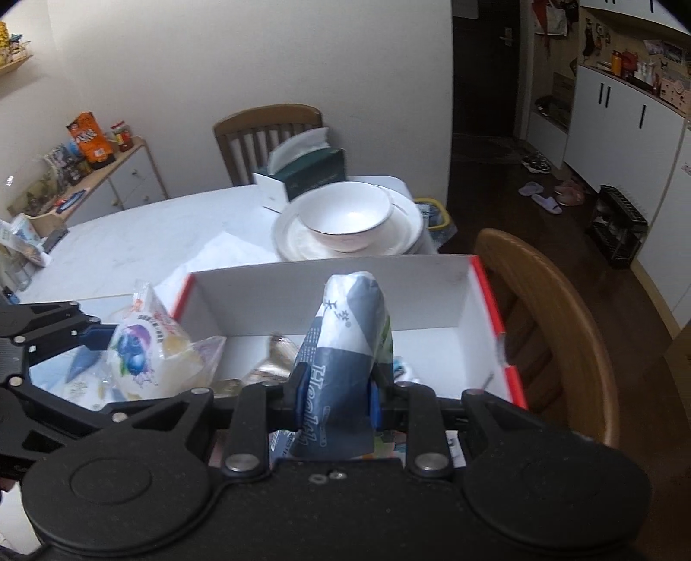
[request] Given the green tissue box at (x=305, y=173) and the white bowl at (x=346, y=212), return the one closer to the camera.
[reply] The white bowl.
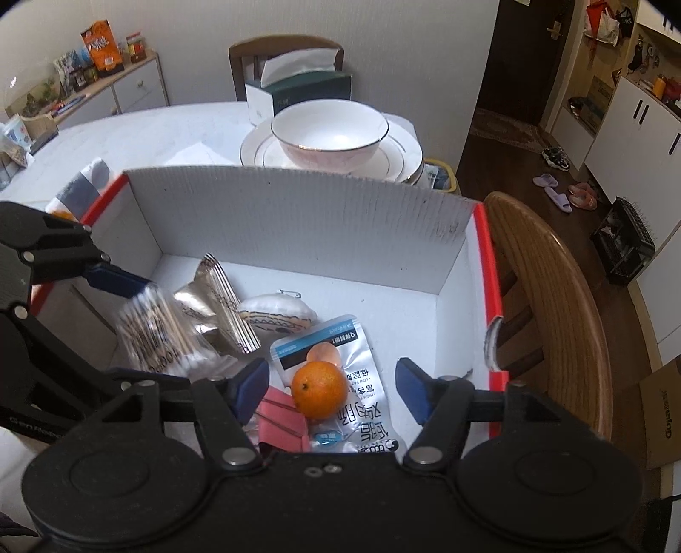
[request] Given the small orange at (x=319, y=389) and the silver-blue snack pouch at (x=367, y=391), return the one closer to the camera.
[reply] The small orange.
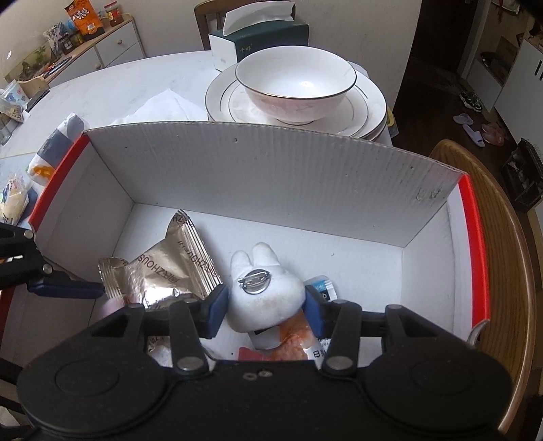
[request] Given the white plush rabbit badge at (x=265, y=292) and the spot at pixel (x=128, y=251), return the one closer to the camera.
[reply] The white plush rabbit badge at (x=265, y=292).
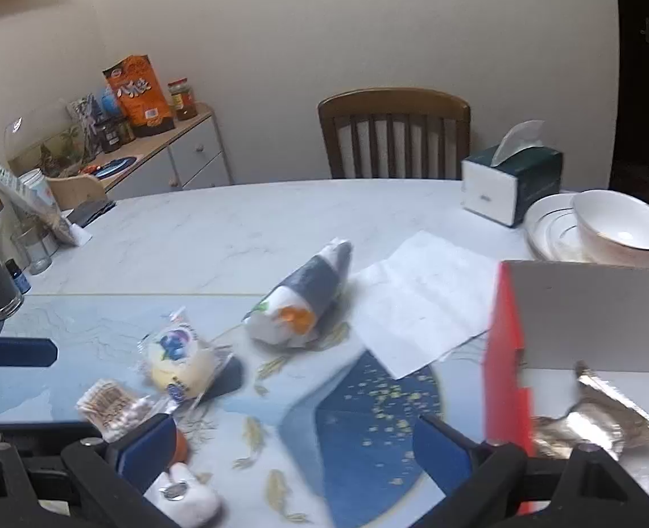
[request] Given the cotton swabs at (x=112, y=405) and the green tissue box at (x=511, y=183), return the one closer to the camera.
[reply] The cotton swabs.
